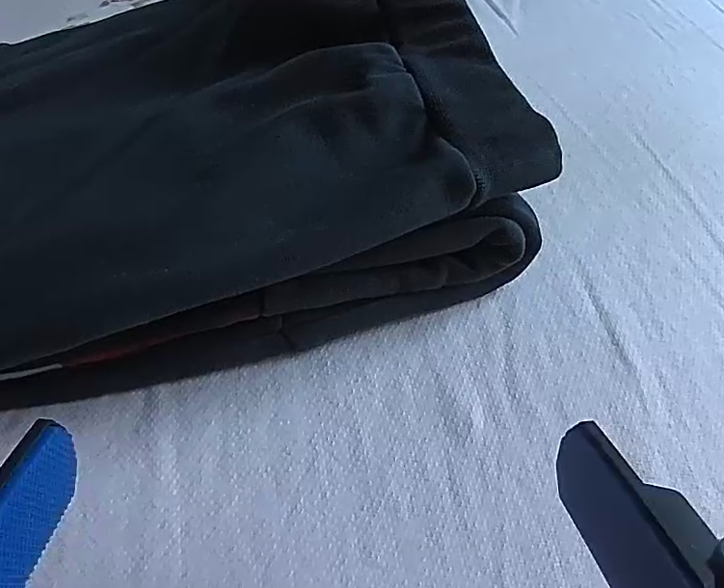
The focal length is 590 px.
Input: Quick one: depth of the white textured bedspread at (656, 198)?
Output: About 24.2 centimeters.
Input: Estimate how far from the lens point (258, 70) is.
Output: About 23.0 centimeters.
Input: Compute the depth of point (498, 407) in camera coordinates.
Output: About 18.3 centimeters.
Input: From the camera, how far is point (337, 77)?
Output: About 21.0 centimeters.
Input: Who's closer to the camera, point (489, 8) or point (170, 417)?
Output: Point (170, 417).
Input: the camera and point (334, 436) more than 40 centimeters apart? Reply YES or NO.
Output: NO.
Input: Depth of point (196, 197) from the viewer?
Output: About 17.7 centimeters.
